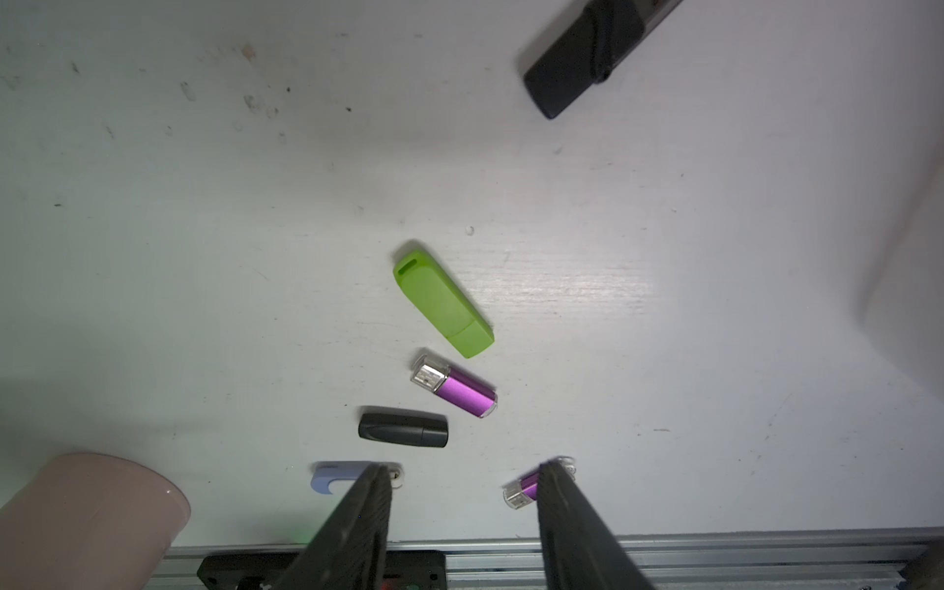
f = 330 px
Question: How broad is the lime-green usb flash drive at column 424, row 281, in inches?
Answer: 0.8 inches

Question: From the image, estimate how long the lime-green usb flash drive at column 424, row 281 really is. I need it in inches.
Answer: 2.3 inches

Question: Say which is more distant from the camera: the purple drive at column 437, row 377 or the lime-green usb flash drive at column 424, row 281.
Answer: The purple drive

